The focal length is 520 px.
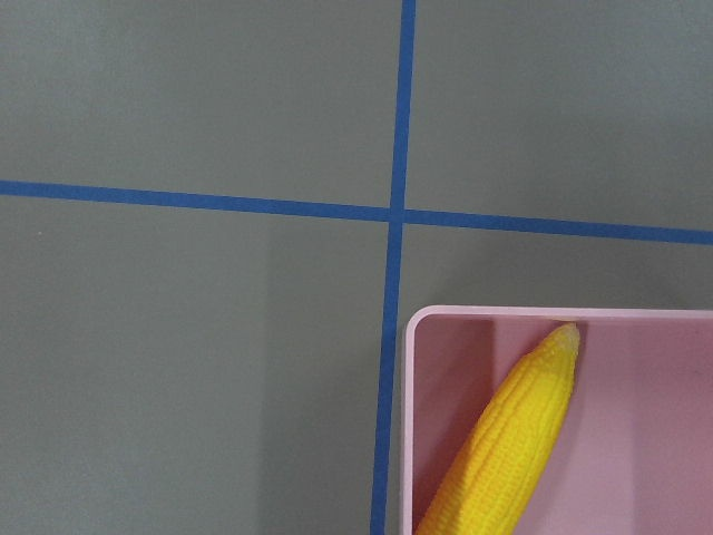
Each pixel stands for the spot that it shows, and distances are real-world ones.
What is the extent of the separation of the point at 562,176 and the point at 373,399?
0.21 m

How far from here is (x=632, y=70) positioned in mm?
377

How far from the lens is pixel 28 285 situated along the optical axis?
356 millimetres

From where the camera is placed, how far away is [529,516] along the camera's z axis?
0.35m

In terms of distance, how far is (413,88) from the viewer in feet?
1.22

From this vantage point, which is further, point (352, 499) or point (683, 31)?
point (683, 31)

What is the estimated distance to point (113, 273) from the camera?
358 mm

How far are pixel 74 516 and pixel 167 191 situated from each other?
0.23 meters

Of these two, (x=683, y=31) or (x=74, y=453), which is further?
(x=683, y=31)

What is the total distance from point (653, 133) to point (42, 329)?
453 mm

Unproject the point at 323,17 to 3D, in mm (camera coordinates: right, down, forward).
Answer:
(-24, -182, 373)

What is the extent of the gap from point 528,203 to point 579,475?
0.628ft

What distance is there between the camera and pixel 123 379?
35.4cm

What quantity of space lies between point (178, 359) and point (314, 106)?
0.20 meters

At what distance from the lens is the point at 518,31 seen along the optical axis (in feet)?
1.24

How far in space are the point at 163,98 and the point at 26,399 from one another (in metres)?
0.23

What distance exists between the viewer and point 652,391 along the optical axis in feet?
1.18

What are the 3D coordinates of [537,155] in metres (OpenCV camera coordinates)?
(0.129, -0.082, 0.371)

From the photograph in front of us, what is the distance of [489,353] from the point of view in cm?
35.9

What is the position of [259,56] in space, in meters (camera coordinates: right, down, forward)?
(-0.070, -0.153, 0.370)

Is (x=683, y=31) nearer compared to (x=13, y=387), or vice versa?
(x=13, y=387)
